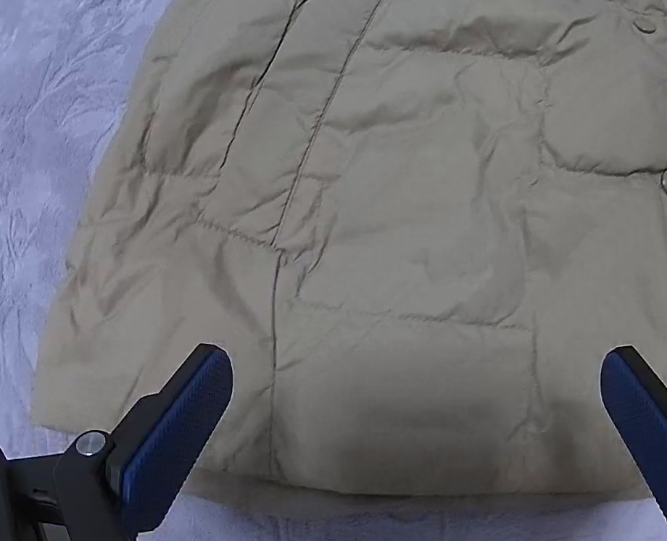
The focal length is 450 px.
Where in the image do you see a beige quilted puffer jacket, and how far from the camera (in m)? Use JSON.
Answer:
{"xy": [483, 159], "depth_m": 0.182}

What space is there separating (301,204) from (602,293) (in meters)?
0.14

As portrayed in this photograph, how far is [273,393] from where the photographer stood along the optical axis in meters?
0.17

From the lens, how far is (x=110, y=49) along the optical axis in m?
0.23

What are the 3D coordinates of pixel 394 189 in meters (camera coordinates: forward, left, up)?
(0.187, -0.026, 0.034)

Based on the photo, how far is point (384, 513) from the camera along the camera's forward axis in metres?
0.18

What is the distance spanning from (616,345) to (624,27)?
0.567ft

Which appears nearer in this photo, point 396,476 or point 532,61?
point 396,476

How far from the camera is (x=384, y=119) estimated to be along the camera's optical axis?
194 mm

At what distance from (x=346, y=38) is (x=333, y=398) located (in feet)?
0.55

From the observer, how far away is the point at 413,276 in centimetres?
17.7

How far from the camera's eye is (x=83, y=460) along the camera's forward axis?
69 millimetres

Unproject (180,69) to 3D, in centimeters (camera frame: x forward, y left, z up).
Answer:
(19.8, 8.0, 9.6)

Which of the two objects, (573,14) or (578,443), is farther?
(573,14)

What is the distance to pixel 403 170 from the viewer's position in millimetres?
188

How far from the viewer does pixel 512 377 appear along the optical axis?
6.29 inches

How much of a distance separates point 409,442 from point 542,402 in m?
0.05
